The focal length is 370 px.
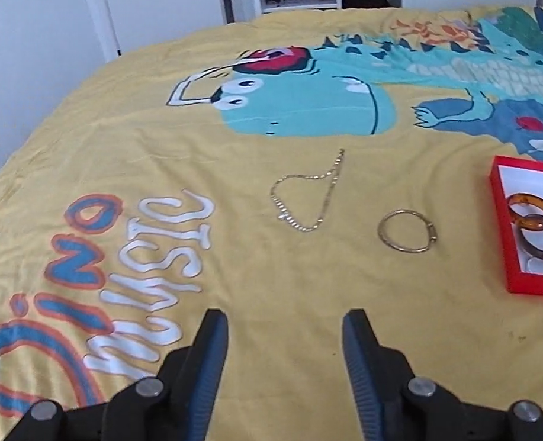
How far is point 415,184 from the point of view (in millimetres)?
462

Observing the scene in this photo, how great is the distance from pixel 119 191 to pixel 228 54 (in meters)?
0.595

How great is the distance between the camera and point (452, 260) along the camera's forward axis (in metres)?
0.371

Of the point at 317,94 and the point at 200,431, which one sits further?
the point at 317,94

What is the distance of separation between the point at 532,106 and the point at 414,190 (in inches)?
15.75

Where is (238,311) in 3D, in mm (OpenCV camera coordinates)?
(-34, 93, 363)

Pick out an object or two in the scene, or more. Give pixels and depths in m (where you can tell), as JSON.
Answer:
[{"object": "silver chain necklace", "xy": [306, 201]}, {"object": "yellow dinosaur bedspread", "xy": [291, 103], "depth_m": 0.659}, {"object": "thin metal bangle", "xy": [407, 231]}]

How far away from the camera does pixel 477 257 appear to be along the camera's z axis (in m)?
0.365

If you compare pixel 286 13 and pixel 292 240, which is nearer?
pixel 292 240

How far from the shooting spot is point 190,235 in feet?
1.470

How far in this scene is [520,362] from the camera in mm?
268

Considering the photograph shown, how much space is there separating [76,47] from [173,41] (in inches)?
45.80

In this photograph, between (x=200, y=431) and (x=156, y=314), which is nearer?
(x=200, y=431)

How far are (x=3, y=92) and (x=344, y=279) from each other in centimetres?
177.0

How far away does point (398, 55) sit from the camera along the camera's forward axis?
0.787 m

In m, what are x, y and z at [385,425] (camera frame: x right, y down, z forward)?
(0.025, 0.045, 0.068)

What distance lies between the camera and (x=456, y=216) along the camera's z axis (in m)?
0.414

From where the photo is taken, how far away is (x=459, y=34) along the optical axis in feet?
2.891
